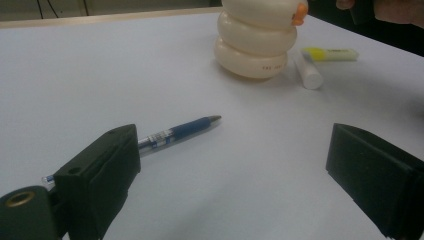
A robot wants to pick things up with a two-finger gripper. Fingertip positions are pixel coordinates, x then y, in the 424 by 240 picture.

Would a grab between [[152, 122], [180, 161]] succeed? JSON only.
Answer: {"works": true}

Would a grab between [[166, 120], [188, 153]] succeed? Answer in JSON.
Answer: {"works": true}

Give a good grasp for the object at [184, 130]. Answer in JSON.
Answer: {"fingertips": [[172, 123], [188, 148]]}

